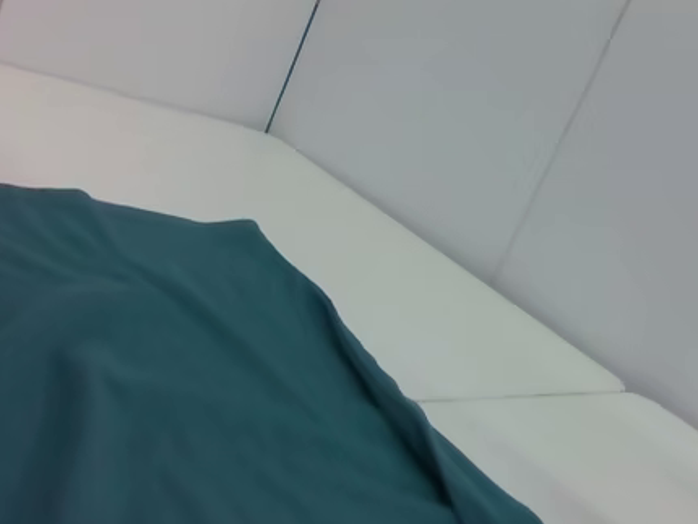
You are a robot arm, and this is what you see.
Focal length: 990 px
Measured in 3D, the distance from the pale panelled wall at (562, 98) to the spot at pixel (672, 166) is 0.142 m.
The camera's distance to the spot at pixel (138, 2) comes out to 1.076 m.
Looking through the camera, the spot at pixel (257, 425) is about 0.530 m away.
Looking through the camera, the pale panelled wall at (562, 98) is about 1.000 m away.
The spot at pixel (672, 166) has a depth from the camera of 0.918 m.
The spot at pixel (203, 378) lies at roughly 0.554 m from the camera.
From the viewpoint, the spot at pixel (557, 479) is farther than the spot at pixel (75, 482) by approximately 0.225 m.
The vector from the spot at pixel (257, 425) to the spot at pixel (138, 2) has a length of 0.679 m.
